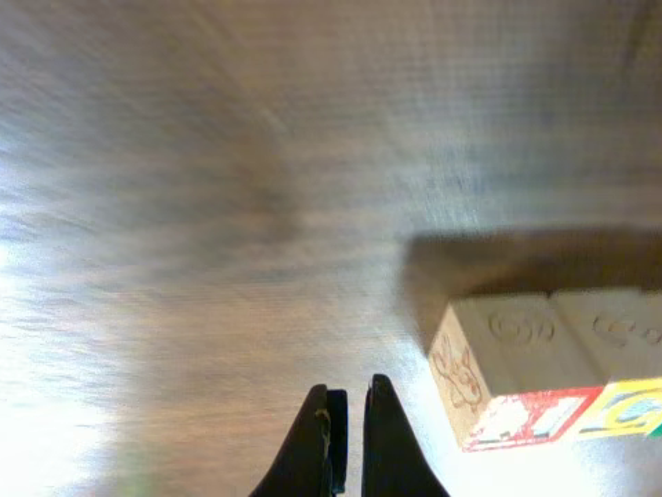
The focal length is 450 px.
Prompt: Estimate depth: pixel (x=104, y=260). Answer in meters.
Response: 0.095

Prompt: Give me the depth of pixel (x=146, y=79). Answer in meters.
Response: 0.072

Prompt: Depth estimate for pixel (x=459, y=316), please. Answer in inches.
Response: 4.5

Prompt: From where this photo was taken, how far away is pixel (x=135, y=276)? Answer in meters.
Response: 0.100

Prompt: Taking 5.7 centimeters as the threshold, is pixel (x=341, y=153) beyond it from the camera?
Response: Yep

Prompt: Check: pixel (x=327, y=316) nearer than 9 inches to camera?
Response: Yep

